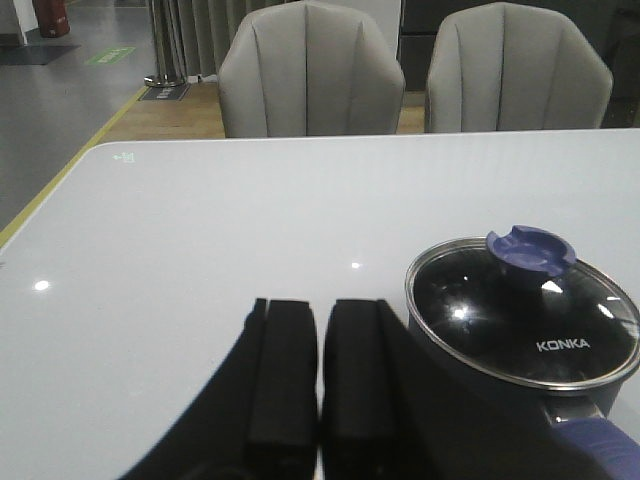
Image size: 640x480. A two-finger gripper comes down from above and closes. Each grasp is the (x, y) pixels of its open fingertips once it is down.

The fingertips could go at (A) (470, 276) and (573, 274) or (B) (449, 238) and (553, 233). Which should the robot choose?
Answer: A

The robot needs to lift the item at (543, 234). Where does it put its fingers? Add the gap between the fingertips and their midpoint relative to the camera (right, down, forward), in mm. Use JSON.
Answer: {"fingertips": [[468, 285], [584, 286]], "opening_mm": 83, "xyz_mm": [152, 51, 367]}

